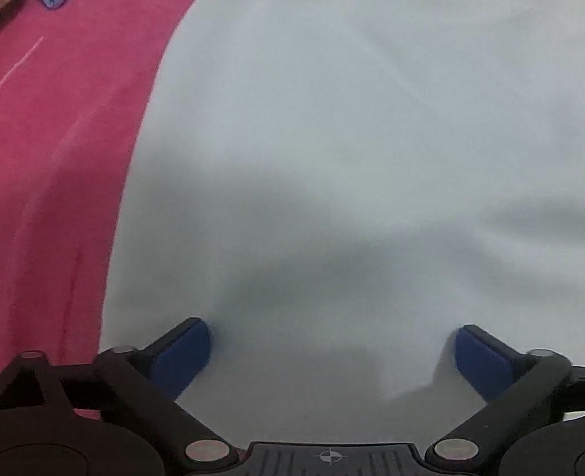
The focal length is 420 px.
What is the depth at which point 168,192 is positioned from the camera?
163 millimetres

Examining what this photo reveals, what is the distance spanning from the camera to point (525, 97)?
15.8 cm

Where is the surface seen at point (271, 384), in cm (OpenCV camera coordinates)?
(-0.8, 5.4, 14.9)

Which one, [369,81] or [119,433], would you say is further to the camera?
[369,81]

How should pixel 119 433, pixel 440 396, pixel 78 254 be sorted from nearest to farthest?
pixel 119 433 → pixel 440 396 → pixel 78 254

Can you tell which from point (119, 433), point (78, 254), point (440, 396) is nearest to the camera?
point (119, 433)

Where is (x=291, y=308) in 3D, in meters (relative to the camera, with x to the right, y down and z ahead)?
(0.000, 0.026, 0.152)

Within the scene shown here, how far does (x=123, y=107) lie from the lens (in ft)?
0.633

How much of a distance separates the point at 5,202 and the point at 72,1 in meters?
0.147

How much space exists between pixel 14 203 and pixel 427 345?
0.207 m

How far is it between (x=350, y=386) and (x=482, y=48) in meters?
0.160

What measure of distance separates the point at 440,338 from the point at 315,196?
0.231 ft

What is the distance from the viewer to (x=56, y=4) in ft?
0.730

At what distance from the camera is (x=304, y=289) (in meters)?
0.152

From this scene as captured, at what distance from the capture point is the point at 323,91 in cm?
16.8

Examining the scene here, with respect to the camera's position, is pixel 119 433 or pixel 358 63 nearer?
pixel 119 433

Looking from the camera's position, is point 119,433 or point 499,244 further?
point 499,244

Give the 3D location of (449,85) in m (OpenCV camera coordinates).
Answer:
(0.066, -0.066, 0.163)

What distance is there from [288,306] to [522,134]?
4.70 inches

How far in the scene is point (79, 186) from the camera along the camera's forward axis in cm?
18.2

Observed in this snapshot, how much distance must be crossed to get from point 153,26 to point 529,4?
212 millimetres

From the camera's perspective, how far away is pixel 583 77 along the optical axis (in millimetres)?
157

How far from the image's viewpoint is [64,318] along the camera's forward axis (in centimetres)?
16.6
